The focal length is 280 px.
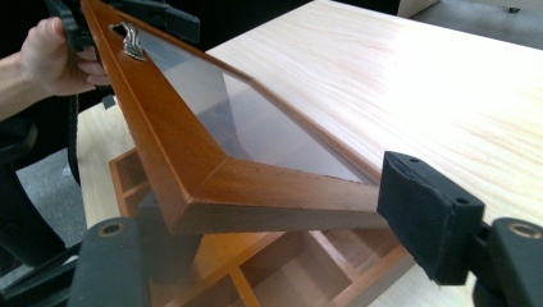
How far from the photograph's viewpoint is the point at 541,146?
274mm

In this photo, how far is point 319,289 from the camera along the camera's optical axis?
0.731ft

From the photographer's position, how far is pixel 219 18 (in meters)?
0.92

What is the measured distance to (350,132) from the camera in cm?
34.1

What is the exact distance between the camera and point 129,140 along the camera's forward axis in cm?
42.9

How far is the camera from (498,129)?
0.30 m

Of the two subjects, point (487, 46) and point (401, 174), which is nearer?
point (401, 174)

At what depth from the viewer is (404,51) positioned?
43.7 centimetres

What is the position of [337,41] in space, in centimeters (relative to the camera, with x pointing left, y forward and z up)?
(-12.2, 50.3, 20.5)

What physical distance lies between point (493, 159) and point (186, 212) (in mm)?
319

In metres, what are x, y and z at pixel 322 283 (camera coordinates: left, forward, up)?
(-0.042, 0.226, -0.105)

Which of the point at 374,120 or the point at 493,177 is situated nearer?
the point at 493,177

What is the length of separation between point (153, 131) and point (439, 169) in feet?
0.93

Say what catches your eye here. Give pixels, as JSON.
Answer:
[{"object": "small metal handle", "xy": [131, 39]}]

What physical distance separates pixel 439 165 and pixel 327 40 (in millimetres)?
331

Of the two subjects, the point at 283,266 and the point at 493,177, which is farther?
the point at 493,177

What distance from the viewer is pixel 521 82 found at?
1.112 ft

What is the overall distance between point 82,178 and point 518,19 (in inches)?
90.37
